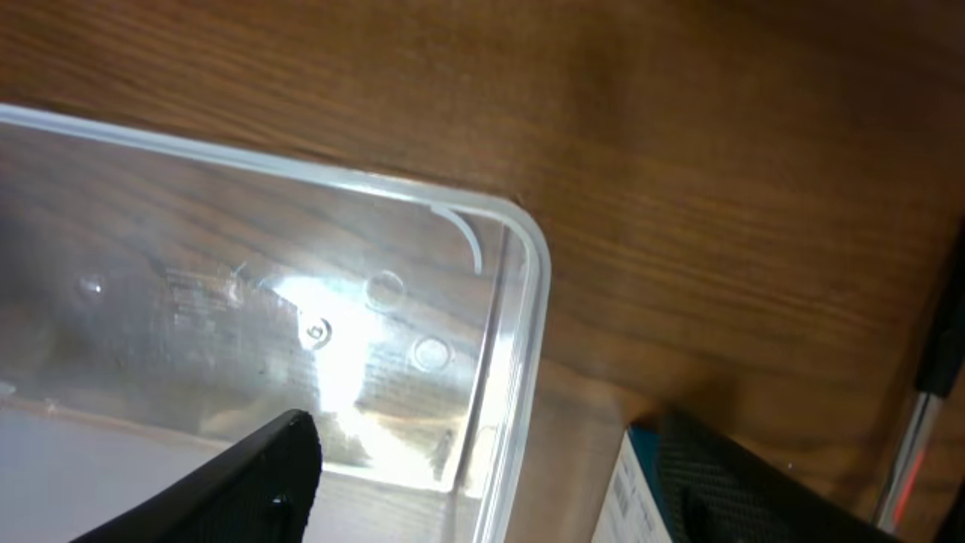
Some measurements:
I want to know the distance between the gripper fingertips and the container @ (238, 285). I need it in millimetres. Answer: approx. 194 mm
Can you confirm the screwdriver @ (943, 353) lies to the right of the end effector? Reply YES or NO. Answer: YES
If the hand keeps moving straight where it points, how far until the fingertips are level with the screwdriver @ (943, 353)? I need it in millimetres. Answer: approx. 105 mm
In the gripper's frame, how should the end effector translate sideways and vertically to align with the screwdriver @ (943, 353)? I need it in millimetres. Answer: 200 mm right and 49 mm down
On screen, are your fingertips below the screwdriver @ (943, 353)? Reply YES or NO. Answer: YES
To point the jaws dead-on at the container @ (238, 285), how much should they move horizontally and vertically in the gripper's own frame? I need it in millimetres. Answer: 121 mm left and 38 mm down
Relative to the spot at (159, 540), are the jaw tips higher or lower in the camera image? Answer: higher
